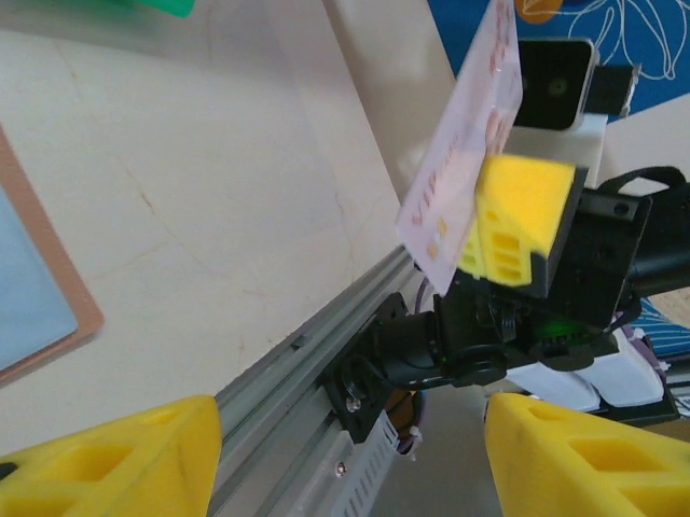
**Question:** Compute the depth of the held credit card at (469, 151) in camera coordinates.
**Answer:** Estimated at 12.9 centimetres.

**Question:** Tell me how far it is between the held credit card at (469, 151) and the card holder at (27, 291).
**Answer:** 17.8 centimetres

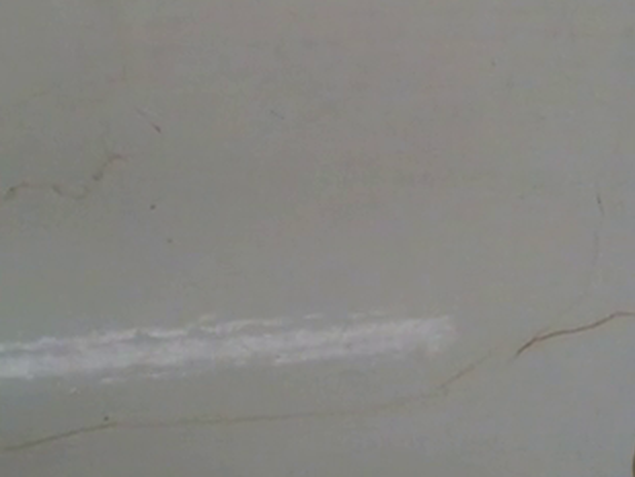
**Question:** Compute the depth of pixel (531, 401) in camera coordinates.
**Answer:** Estimated at 20.2 centimetres.

**Question:** Tell me how far it is between pixel (412, 138) and pixel (331, 369).
**Answer:** 5.2 centimetres

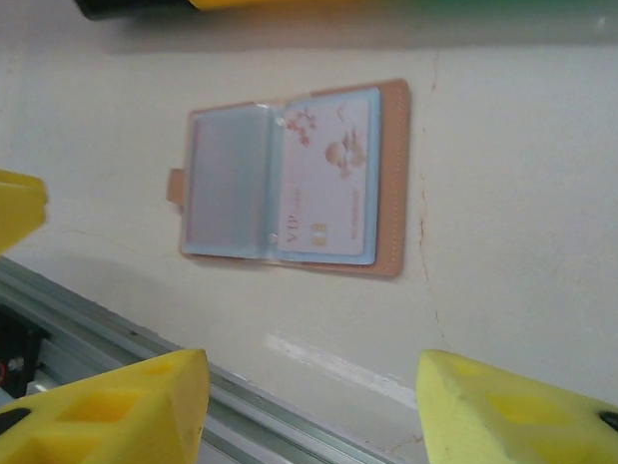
**Question:** Compute the depth of the faint hairline crack at (424, 215) in camera coordinates.
**Answer:** Estimated at 20.2 centimetres.

**Question:** Tell me how far it is between the faint hairline crack at (424, 215) and pixel (261, 121).
**Answer:** 11.9 centimetres

